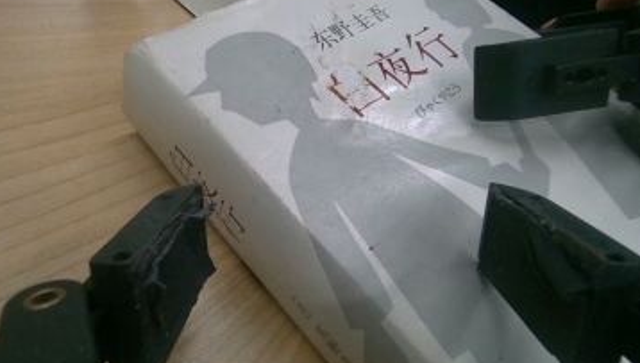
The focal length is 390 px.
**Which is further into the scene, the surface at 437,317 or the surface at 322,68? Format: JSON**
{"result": "surface at 322,68"}

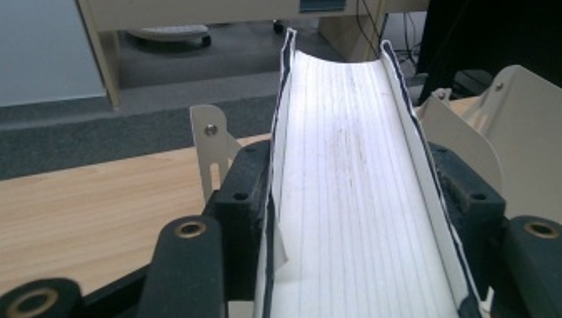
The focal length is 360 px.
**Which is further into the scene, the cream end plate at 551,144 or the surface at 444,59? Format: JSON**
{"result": "surface at 444,59"}

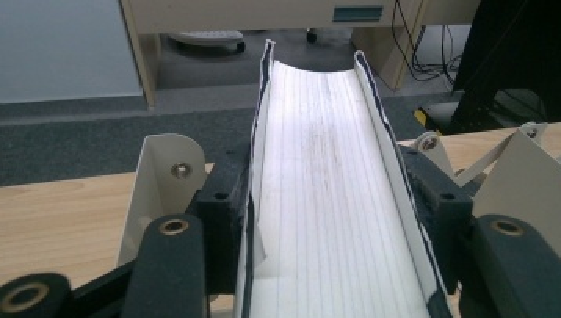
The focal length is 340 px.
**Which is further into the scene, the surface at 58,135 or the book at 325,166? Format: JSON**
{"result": "surface at 58,135"}

